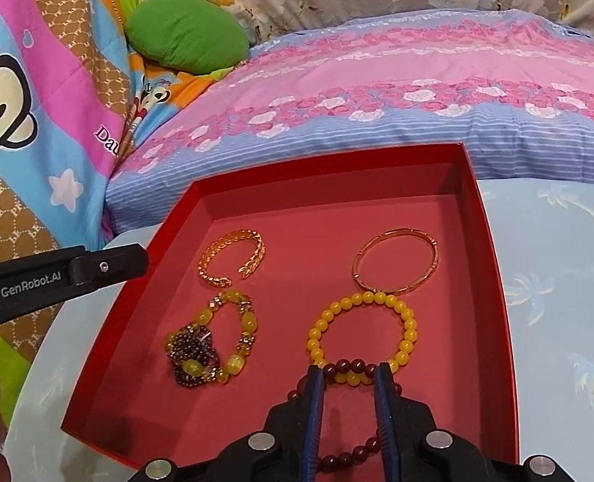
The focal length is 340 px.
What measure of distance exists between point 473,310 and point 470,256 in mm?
42

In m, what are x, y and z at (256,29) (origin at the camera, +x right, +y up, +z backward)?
(-0.152, 0.677, -0.924)

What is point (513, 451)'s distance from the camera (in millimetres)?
79

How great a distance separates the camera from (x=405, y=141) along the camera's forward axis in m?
0.303

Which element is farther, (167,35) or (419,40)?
(167,35)

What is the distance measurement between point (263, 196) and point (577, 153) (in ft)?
0.998

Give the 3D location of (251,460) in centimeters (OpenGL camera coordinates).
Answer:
(-1.2, -4.9, -6.5)

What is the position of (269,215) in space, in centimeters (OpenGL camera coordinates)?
(-2.5, 2.3, -31.0)

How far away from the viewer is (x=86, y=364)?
18.3 cm

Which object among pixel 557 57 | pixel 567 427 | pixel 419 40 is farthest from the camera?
pixel 419 40

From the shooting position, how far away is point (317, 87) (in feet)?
1.520

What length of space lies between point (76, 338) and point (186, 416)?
0.190m

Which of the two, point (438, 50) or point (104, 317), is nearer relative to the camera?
point (104, 317)

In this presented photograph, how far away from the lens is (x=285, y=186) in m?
0.294

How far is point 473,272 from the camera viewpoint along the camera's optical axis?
0.620ft

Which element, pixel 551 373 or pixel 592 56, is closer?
pixel 551 373

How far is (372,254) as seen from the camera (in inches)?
9.25

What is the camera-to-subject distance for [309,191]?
0.291m

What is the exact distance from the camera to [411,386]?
0.156 meters

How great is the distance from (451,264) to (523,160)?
0.507ft

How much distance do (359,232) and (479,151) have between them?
0.482 ft

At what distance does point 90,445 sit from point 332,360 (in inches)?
6.03

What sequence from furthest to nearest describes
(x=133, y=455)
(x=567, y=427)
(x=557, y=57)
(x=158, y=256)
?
(x=557, y=57), (x=158, y=256), (x=133, y=455), (x=567, y=427)
